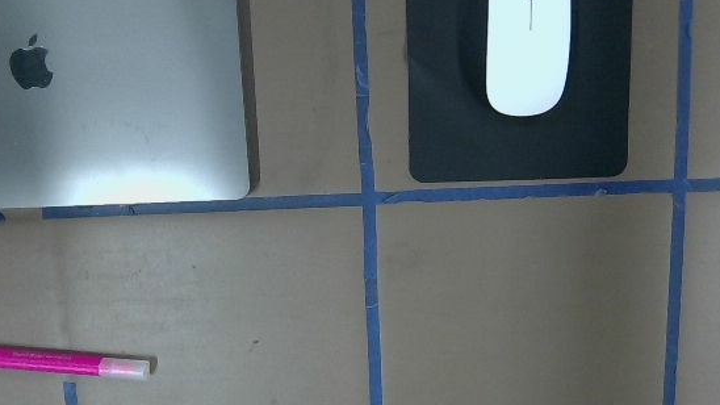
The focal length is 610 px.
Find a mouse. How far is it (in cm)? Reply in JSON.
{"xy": [528, 32], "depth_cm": 42.7}
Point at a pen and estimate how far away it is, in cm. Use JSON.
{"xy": [65, 363], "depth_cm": 48.1}
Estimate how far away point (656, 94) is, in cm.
45.6
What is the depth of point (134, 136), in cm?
45.2
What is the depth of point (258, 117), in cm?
45.7
